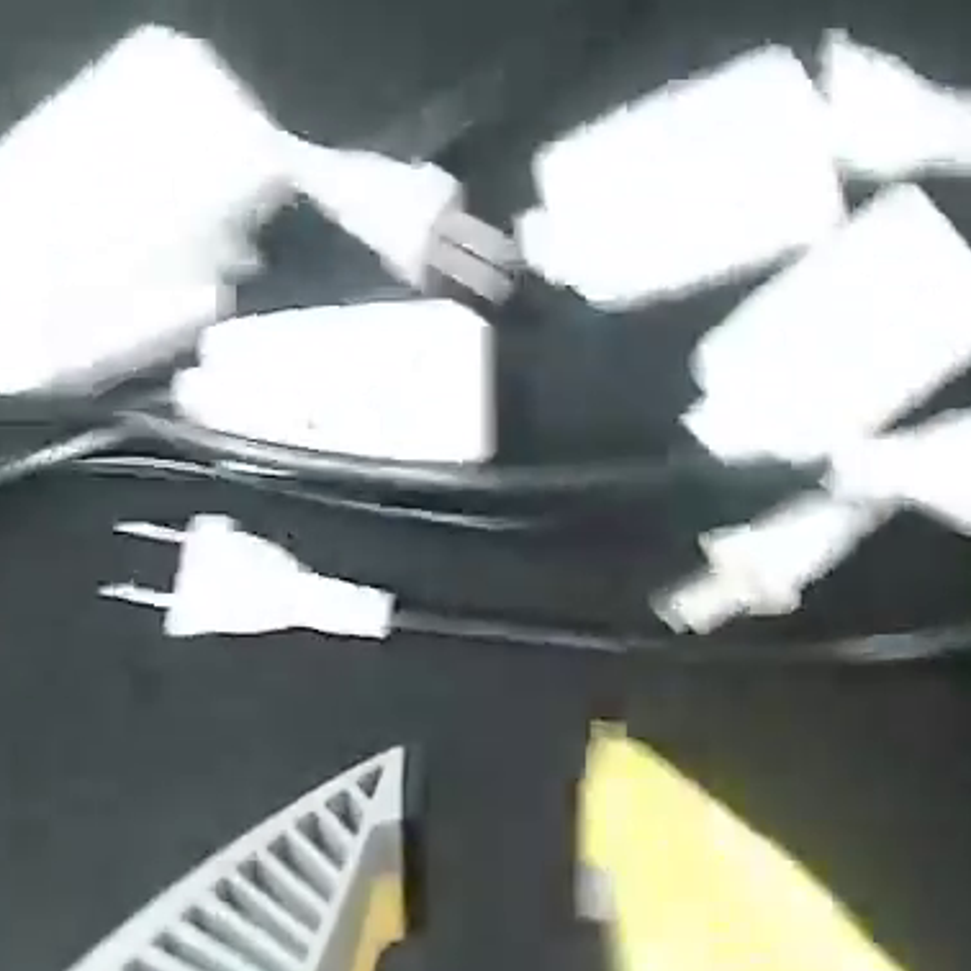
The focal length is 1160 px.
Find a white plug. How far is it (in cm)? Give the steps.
Position in the image: (237, 586)
Endpoints: (247, 634), (248, 534)
Apparent size = √((248 - 247)² + (634 - 534)²) = 100 px
True size ≈ 2.4 cm
Depth = focal length × true size / apparent size = 1160 × 2.4 / 100 = 27.8 cm
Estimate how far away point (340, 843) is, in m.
0.118
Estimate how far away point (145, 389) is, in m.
0.281
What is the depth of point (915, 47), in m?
0.267
